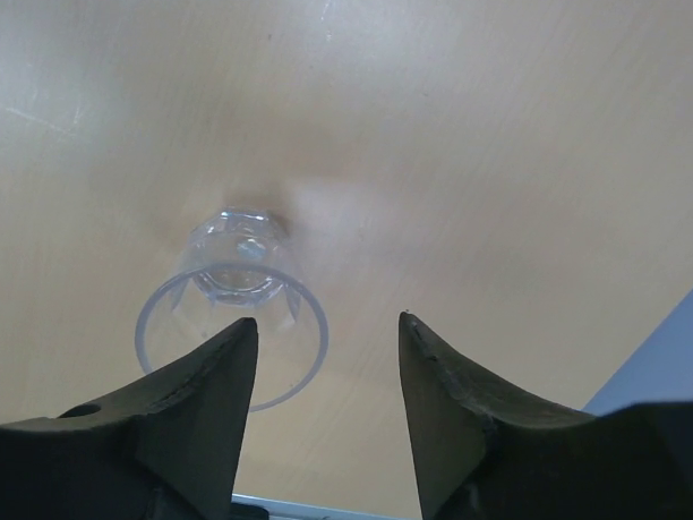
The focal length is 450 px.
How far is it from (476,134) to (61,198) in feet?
0.608

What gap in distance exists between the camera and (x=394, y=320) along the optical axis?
252 millimetres

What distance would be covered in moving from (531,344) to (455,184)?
12.7 cm

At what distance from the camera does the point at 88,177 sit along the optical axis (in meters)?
0.186

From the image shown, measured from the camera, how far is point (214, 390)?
0.101 m

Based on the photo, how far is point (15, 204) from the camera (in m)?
0.186

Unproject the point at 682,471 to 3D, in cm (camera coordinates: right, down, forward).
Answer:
(2.4, 1.5, 3.1)

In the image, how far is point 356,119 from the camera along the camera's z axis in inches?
7.68

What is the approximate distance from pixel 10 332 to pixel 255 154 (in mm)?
149

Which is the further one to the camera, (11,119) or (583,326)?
(583,326)

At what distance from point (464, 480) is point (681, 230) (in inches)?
10.29

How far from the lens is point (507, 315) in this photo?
0.266 m

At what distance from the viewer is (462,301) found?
25.4 centimetres

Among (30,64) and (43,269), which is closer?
(30,64)

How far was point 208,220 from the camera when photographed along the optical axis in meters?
0.205

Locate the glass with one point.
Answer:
(233, 315)

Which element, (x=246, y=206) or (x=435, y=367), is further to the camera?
(x=246, y=206)

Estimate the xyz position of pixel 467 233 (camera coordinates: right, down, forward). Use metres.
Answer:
(0.063, -0.013, 0.233)
